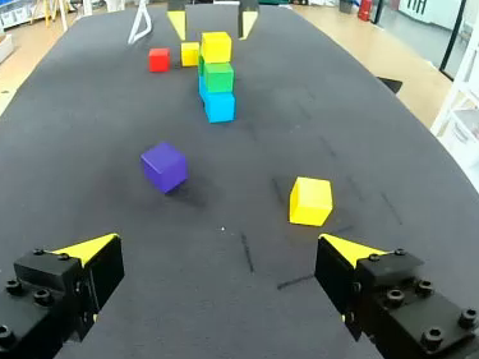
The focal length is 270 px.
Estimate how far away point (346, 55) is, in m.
0.519
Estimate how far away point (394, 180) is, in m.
0.264
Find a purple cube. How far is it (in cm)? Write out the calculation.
Pixel: (162, 166)
Endpoints: (152, 148), (179, 185)
Span in the image = sqrt((179 - 152)**2 + (185 - 148)**2) = 46 px
Real span ~ 4.2 cm
Distance from the camera = focal length * real span / span in the image = 270 * 4.2 / 46 = 24.7 cm
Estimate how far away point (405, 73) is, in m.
2.261
